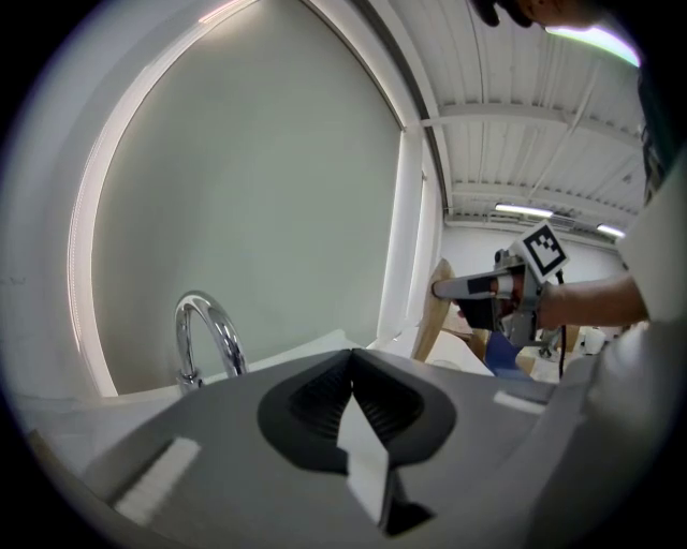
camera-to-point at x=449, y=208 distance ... 318.1 cm
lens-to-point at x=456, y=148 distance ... 163.6 cm
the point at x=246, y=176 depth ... 37.3 cm
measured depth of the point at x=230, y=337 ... 12.8 cm
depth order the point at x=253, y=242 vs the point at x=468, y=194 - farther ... The point at x=468, y=194
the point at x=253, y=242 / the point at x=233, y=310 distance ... 20.4 cm
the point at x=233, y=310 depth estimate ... 40.3 cm
